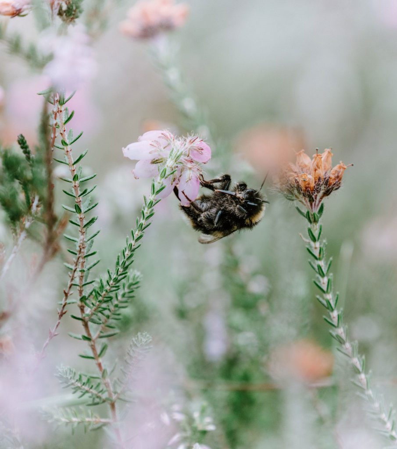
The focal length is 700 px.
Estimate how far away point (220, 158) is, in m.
0.199
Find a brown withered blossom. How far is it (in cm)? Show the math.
Pixel: (310, 179)
Edge pixels: (280, 190), (352, 164)
Apparent size = √((352 − 280)² + (190 − 164)²) = 77 px
Actual size ≈ 1.3 cm
Depth = focal length × actual size ÷ apparent size = 700 × 1.3 ÷ 77 = 11.8 cm
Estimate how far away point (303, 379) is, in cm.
18.0
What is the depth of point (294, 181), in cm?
12.1
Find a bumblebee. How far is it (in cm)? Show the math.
Pixel: (224, 208)
Edge pixels: (189, 219), (264, 198)
Apparent size = √((264 − 189)² + (219 − 198)²) = 78 px
Actual size ≈ 1.7 cm
Depth = focal length × actual size ÷ apparent size = 700 × 1.7 ÷ 78 = 15.3 cm
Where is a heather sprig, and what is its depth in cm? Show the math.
Pixel: (119, 279)
Edge pixels: (68, 99), (92, 425)
Apparent size = √((92 − 68)² + (425 − 99)²) = 327 px
Actual size ≈ 5.6 cm
Depth = focal length × actual size ÷ apparent size = 700 × 5.6 ÷ 327 = 12.0 cm
